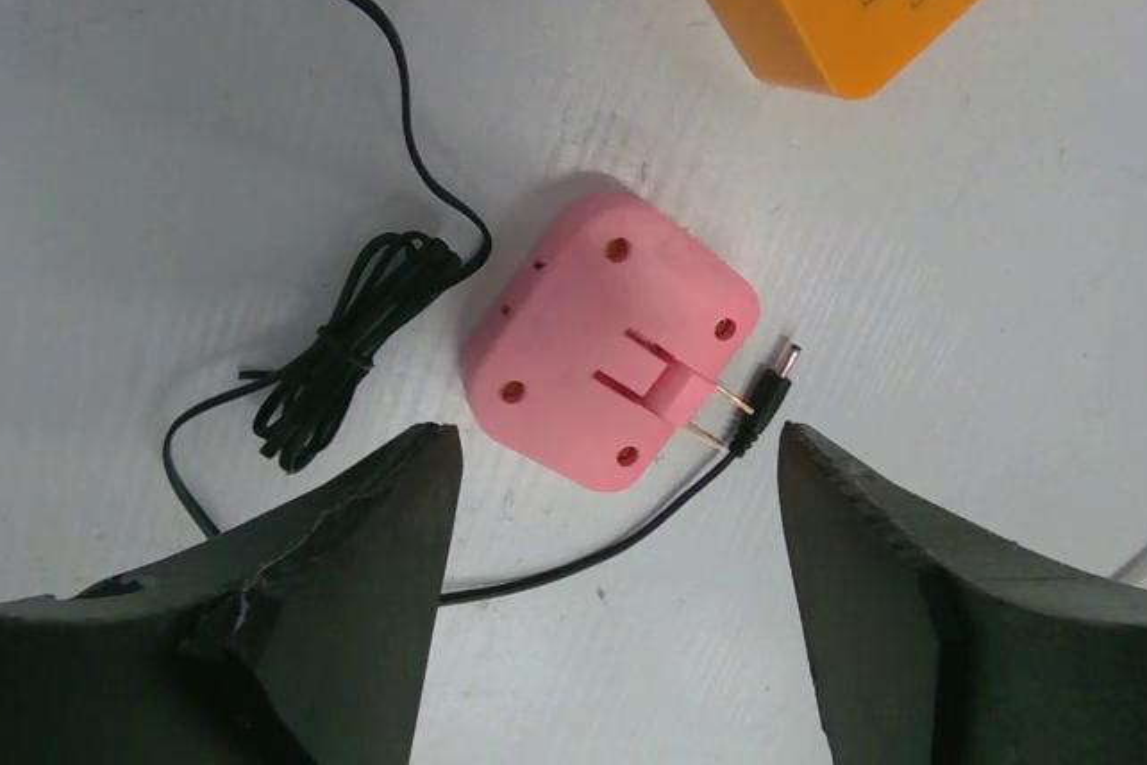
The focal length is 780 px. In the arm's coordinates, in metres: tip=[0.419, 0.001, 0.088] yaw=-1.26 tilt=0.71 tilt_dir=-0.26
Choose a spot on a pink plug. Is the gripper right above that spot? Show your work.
Pink plug: pixel (608, 342)
Where the gripper would land: (554, 382)
Gap right in the picture ≈ 0.012 m
Gap up in the picture ≈ 0.009 m
Picture right, in the arm's axes = (cos(yaw), sin(yaw)) = (cos(-1.26), sin(-1.26)) = (0.306, -0.952)
Picture up, in the arm's axes = (-sin(yaw), cos(yaw)) = (0.952, 0.306)
Move = gap right · picture right + gap up · picture up = 0.012 · (0.306, -0.952) + 0.009 · (0.952, 0.306) = (0.012, -0.009) m
Target = tip + move = (0.419, 0.001) + (0.012, -0.009) = (0.431, -0.008) m
Distance to move = √(0.012² + (-0.009)²) = 0.015 m
Lined up (within 0.02 m)? 0.015 < 0.02, so yes
